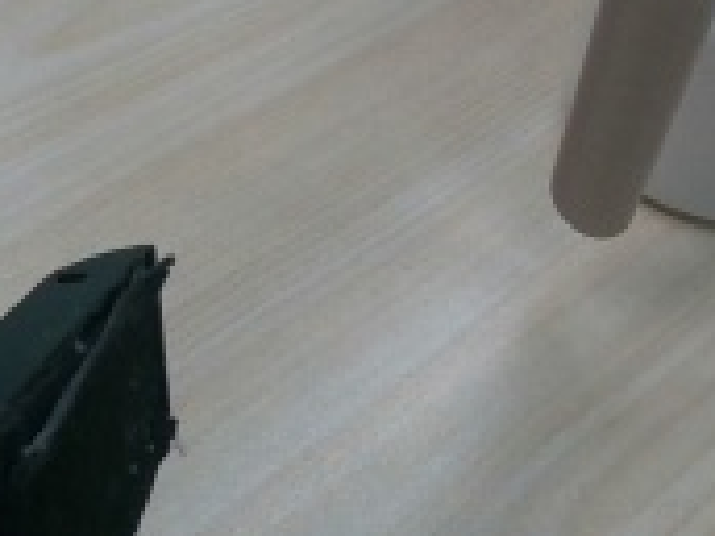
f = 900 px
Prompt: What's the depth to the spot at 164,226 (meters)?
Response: Approximately 0.198 meters.

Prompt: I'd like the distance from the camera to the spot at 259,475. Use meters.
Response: It's about 0.164 meters away.

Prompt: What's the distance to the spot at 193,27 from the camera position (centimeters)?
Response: Its depth is about 23.8 centimeters.

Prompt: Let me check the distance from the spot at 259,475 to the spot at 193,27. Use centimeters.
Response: Just about 12.7 centimeters.

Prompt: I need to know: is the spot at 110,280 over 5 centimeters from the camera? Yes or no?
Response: Yes

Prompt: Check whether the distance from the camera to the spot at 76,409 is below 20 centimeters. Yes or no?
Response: Yes

